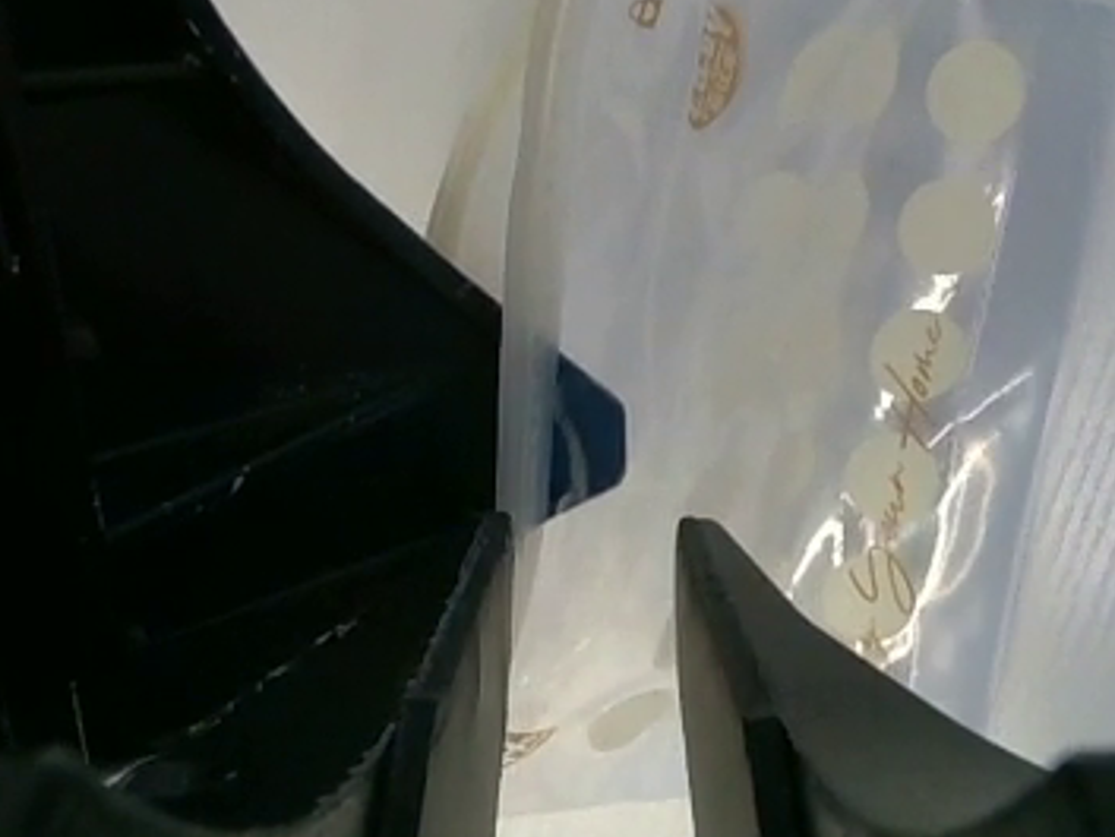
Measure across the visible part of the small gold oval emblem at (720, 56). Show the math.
Real size ≈ 2.4 cm
Edge pixels: (711, 121), (728, 8)
Apparent size = √((728 - 711)² + (121 - 8)²) = 114 px
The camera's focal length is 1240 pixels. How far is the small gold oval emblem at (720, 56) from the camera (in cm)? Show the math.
Depth = focal length · real size / apparent size = 1240 · 2.4 / 114 = 26.1 cm
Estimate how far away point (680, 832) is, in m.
0.275
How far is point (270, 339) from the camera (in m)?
0.125
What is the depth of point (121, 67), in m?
0.102
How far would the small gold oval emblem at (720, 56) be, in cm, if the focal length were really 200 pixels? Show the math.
Depth = focal length · real size / apparent size = 200 · 2.4 / 114 = 4.2 cm
